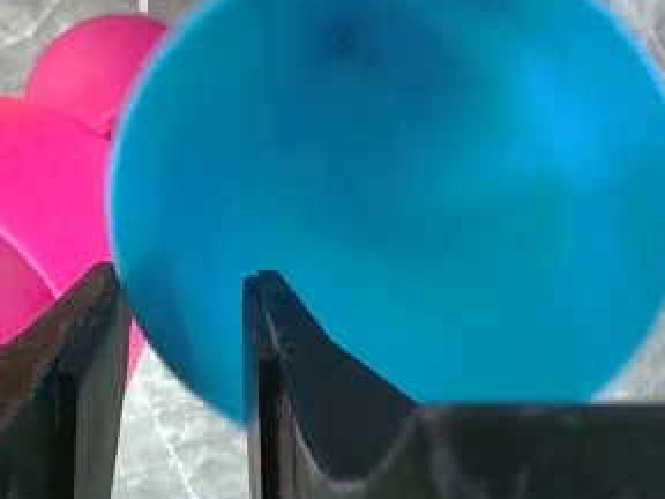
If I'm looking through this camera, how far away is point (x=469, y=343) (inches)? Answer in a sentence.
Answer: From where the picture was taken, point (x=469, y=343) is about 6.7 inches away.
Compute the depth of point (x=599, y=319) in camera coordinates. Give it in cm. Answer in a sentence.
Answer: Looking through the camera, point (x=599, y=319) is about 15.2 centimetres away.
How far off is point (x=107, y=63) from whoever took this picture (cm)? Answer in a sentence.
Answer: From where the picture was taken, point (x=107, y=63) is about 29.0 centimetres away.
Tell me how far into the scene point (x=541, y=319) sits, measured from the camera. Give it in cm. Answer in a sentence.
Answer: The estimated depth of point (x=541, y=319) from the camera is 16.2 centimetres.
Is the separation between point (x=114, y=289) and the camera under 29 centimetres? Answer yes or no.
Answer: yes
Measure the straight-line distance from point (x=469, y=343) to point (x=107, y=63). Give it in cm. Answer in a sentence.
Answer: Point (x=469, y=343) and point (x=107, y=63) sit about 17.4 centimetres from each other.
